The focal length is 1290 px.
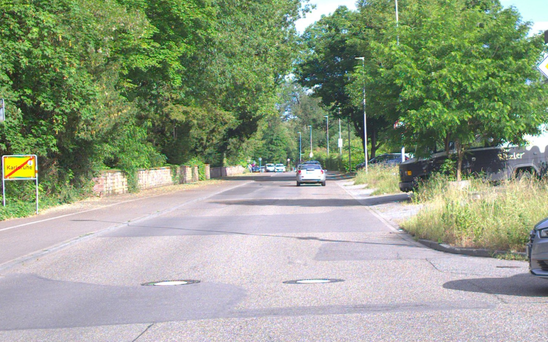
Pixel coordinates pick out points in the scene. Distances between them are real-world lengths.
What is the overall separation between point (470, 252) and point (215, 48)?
4688 centimetres

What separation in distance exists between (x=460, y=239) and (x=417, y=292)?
7.29 m

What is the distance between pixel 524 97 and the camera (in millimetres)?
38825

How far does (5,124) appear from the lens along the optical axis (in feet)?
116

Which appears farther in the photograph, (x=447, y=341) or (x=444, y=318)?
(x=444, y=318)

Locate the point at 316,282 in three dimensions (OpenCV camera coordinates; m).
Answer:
(0.53, 1.40, 16.32)

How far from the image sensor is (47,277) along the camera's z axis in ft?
60.0

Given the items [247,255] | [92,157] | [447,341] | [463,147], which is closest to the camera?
[447,341]

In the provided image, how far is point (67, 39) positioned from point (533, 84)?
15.6 meters

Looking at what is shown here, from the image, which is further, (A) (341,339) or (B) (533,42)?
(B) (533,42)

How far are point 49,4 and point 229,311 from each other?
1106 inches

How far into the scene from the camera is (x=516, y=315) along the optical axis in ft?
37.7

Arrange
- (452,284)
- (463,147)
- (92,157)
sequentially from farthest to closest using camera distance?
1. (92,157)
2. (463,147)
3. (452,284)

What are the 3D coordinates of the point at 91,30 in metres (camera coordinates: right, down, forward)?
(-5.87, -4.50, 41.73)

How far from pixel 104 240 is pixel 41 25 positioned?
14285 millimetres

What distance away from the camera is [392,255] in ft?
66.8

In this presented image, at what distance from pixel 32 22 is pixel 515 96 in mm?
16297

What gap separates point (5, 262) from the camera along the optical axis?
65.5ft

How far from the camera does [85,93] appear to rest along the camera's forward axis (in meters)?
40.5

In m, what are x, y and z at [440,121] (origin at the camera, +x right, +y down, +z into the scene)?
(4.91, -1.44, 38.00)

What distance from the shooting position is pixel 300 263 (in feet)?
62.8

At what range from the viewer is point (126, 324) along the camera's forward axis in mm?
12187

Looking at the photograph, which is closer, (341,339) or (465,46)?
(341,339)
